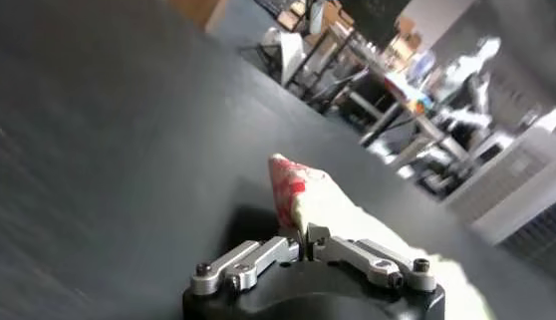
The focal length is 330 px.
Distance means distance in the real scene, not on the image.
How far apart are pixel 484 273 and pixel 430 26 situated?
261.25 inches

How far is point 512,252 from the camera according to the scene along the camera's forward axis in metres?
1.287

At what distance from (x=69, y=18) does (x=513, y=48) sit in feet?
23.195

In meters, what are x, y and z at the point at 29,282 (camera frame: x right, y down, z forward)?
(-0.107, 0.053, 0.144)

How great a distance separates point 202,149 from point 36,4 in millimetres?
189

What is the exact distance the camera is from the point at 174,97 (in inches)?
12.66

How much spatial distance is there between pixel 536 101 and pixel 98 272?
7.273 m

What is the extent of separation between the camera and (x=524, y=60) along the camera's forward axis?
5.516 meters

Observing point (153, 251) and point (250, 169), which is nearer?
point (153, 251)

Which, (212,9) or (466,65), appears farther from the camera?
(466,65)

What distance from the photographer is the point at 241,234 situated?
0.248 metres

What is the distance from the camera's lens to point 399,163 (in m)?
1.854

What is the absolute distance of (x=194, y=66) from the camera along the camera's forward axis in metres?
0.396

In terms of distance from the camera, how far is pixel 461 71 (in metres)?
2.626

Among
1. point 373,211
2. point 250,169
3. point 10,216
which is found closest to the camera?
point 10,216

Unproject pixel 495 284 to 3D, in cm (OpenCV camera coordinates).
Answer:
(37.4, 21.3, 54.7)

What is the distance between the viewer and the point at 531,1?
519.4 cm

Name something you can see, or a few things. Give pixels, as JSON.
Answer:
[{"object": "T-shirt", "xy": [314, 200]}]
